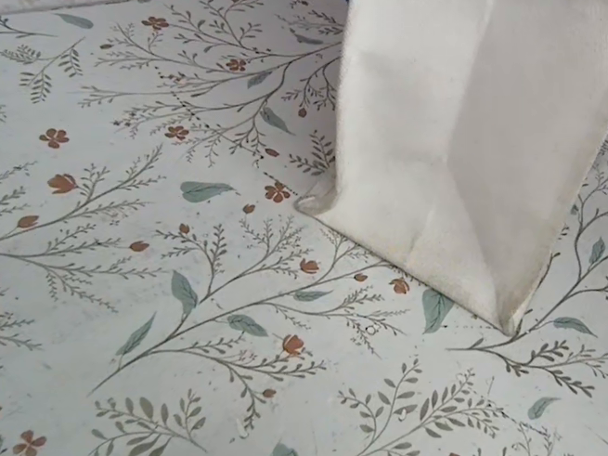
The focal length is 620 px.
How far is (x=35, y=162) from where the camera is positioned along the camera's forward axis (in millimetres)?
400

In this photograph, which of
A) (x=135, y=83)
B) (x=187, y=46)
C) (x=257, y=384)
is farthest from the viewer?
(x=187, y=46)

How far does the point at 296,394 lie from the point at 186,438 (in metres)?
0.055

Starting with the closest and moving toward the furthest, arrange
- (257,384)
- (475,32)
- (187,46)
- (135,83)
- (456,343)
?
(475,32) < (257,384) < (456,343) < (135,83) < (187,46)

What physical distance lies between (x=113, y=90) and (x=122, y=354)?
0.656 feet

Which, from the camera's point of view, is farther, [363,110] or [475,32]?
[363,110]

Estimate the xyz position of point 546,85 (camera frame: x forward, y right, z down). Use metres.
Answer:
(0.273, 0.110, -0.060)

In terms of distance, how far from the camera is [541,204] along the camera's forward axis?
30.0 cm

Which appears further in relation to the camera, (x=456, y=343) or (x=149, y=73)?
(x=149, y=73)

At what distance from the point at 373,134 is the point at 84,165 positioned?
0.592 ft

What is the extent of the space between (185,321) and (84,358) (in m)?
0.049

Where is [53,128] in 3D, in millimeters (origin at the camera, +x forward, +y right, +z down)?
(419, -152, -57)

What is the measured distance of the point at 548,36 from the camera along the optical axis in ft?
0.863

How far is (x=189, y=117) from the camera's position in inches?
17.42

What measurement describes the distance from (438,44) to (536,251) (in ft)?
0.365

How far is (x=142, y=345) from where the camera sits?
1.061ft

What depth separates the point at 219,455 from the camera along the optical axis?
0.288m

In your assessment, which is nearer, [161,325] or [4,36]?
[161,325]

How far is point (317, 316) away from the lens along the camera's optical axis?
34.3 centimetres

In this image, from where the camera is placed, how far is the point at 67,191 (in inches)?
15.21

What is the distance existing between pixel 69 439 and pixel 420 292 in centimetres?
19.2

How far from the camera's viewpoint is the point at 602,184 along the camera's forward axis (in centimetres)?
44.6

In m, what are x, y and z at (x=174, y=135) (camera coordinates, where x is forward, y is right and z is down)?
(0.430, -0.081, -0.056)
